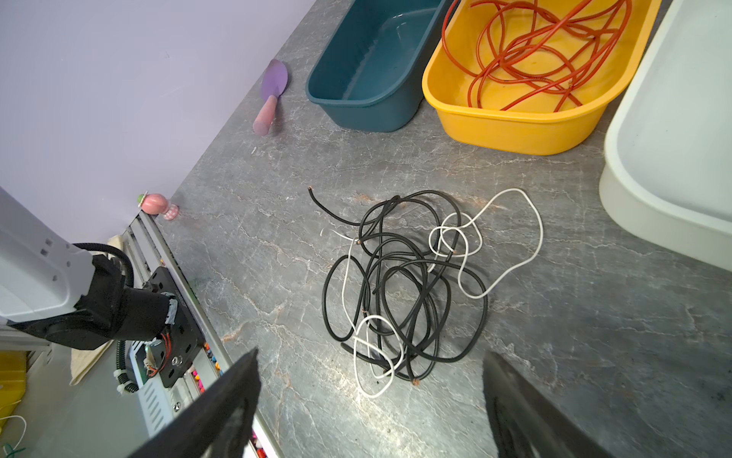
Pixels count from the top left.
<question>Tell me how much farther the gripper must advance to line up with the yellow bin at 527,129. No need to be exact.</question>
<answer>160mm.</answer>
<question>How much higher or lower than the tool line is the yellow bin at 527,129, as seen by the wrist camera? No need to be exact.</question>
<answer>55mm up in the tool frame.</answer>
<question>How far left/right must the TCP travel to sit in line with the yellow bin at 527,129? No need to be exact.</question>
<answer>Roughly 133mm to the right for the yellow bin at 527,129.</answer>
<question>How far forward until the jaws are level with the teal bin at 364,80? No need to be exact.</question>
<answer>Looks like 399mm.</answer>
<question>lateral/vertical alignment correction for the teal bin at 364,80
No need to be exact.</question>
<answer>Correction is 4mm to the left and 90mm up.</answer>
